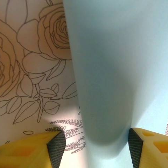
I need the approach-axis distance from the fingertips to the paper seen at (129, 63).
0.5 inches
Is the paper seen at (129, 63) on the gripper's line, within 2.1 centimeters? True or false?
false
